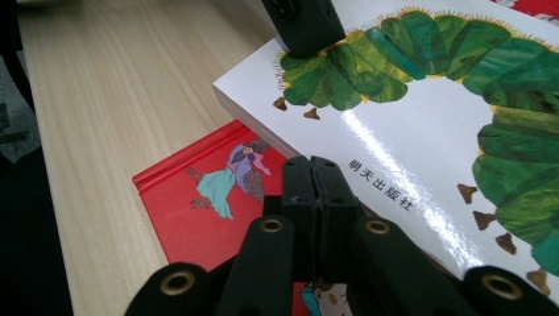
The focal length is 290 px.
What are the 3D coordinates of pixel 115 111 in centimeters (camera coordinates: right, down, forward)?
(-9.1, -2.6, 15.8)

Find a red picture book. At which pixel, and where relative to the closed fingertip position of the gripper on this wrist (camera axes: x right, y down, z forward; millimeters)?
[191,211], offset (-44, 15, 3)

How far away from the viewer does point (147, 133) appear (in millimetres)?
149

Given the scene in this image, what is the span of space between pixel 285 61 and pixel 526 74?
101mm

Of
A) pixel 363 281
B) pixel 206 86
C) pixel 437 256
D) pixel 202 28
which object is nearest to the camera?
pixel 363 281

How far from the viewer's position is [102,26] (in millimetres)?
199

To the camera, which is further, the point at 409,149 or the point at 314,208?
the point at 409,149

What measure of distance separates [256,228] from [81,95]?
16.0 cm

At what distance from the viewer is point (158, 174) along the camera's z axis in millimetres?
125

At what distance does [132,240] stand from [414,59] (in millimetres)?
145

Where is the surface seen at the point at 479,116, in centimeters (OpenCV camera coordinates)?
(7.7, -1.6, 11.0)

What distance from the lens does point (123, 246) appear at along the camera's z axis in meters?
0.12

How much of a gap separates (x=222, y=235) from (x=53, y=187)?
9.1cm

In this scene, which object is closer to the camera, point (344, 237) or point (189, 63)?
point (344, 237)

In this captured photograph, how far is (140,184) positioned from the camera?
0.405 ft

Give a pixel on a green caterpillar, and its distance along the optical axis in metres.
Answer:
(513, 166), 0.099 metres

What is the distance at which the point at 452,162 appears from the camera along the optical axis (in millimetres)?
101

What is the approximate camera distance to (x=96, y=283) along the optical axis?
0.368 ft

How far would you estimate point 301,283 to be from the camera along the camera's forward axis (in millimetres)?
98
